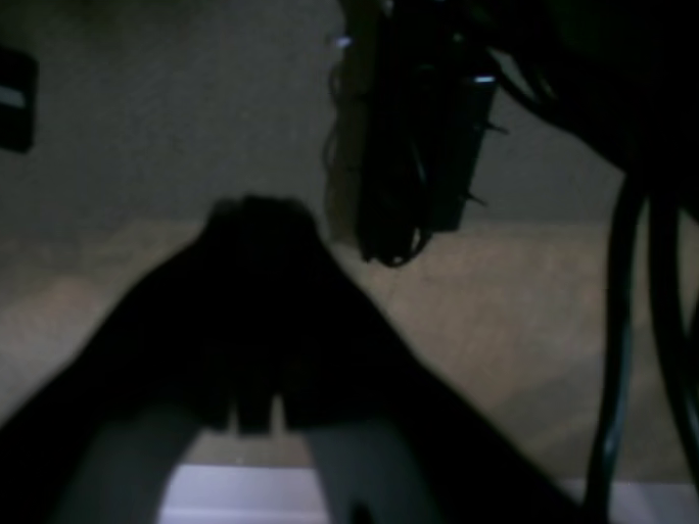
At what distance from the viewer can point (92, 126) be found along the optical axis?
1.264ft

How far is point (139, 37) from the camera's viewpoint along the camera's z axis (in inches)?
13.94

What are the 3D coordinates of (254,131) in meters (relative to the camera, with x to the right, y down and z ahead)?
(-0.069, -0.095, 0.399)

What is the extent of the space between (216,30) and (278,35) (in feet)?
0.14

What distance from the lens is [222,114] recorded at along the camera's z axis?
38.9 cm

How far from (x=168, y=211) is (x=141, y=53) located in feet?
0.41

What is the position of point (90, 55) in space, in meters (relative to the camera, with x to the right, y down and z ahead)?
(-0.177, -0.142, 0.357)

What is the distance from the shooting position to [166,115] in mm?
386

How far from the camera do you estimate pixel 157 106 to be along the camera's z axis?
381mm

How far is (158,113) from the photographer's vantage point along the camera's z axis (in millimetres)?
384

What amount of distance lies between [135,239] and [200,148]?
0.10 m

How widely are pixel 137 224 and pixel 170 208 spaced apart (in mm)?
33

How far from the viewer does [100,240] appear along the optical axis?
17.42 inches

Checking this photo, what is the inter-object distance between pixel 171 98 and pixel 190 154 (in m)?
0.04

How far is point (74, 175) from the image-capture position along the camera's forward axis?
40.5 centimetres

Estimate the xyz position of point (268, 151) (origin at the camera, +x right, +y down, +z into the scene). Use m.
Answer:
(-0.061, -0.082, 0.408)

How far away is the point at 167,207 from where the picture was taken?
42.9 cm
